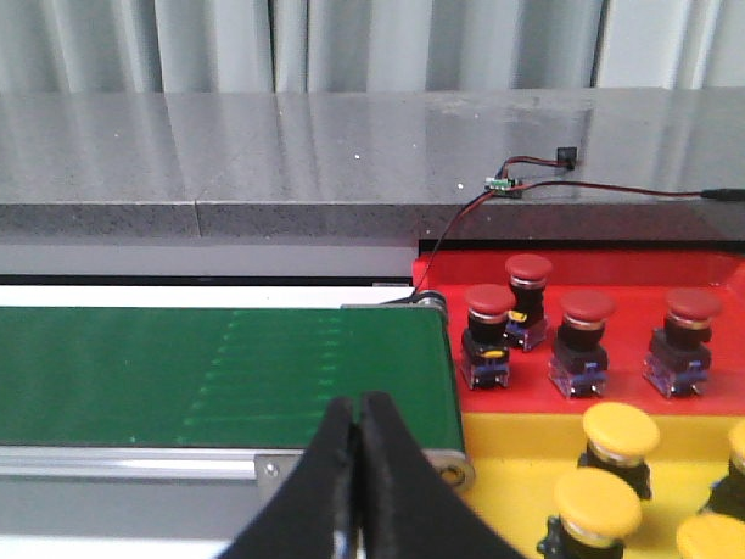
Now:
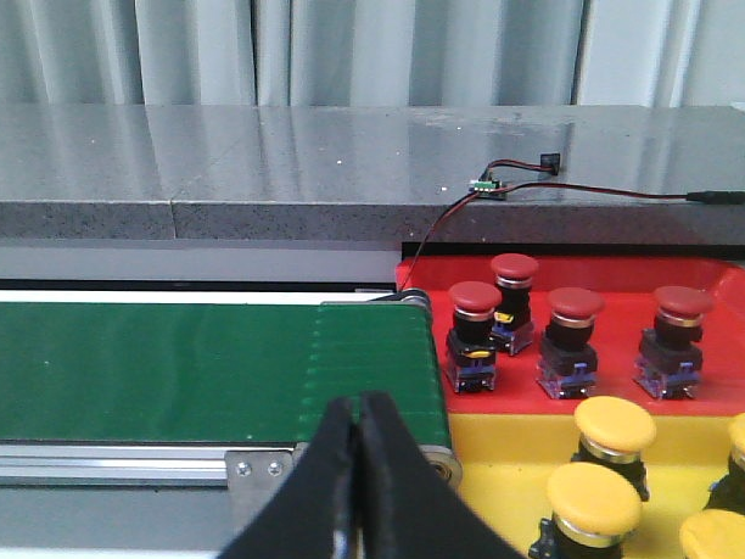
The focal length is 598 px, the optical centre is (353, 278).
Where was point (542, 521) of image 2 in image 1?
[549, 519]
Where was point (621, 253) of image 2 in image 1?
[635, 248]
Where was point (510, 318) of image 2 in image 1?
[524, 317]
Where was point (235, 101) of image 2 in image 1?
[253, 88]
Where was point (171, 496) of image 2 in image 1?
[202, 490]
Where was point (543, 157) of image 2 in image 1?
[559, 151]
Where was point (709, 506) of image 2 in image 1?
[709, 504]
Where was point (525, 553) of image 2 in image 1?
[532, 550]
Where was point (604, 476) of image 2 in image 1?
[606, 482]
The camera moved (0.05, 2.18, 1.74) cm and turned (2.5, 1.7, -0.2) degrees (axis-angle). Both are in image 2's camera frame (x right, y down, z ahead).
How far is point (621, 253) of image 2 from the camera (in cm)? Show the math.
In image 1: (635, 248)
Lens distortion: small
With the camera's turn undone = (635, 248) rotated by (-2.5, -1.7, 0.2) degrees = (613, 275)
Shift in y = 275 - 253 = 22 px
Pixels from centre = 275 - 278 = -3 px
Depth = (focal length * move down - pixels from centre * move ahead) / shift = (598 * 2.18 - (-3) * 1.74) / 22 = (1303.64 - (-5.22)) / 22 = 1308.86 / 22 = 59.5 cm
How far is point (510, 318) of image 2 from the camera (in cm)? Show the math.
In image 1: (524, 317)
Lens distortion: small
With the camera's turn undone = (524, 317) rotated by (-2.5, -1.7, 0.2) degrees = (505, 343)
Shift in y = 343 - 318 = 25 px
Pixels from centre = 343 - 278 = 65 px
Depth = (focal length * move down - pixels from centre * move ahead) / shift = (598 * 2.18 - 65 * 1.74) / 25 = (1303.64 - 113.1) / 25 = 1190.54 / 25 = 47.6 cm
